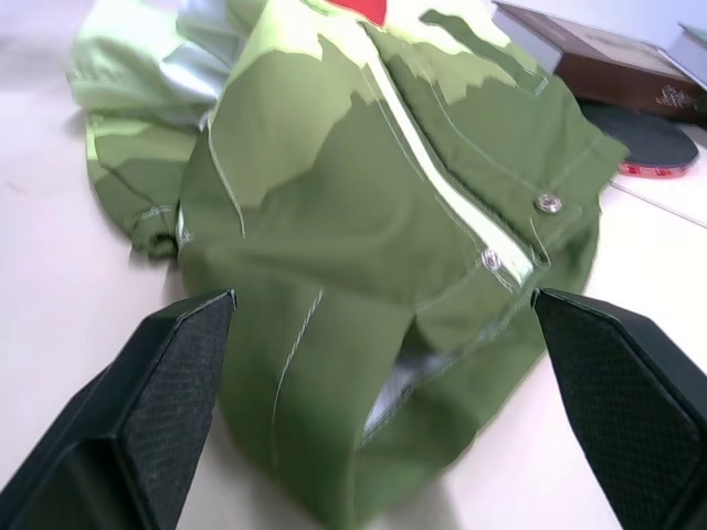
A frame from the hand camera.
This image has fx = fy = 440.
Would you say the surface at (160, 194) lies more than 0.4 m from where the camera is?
No.
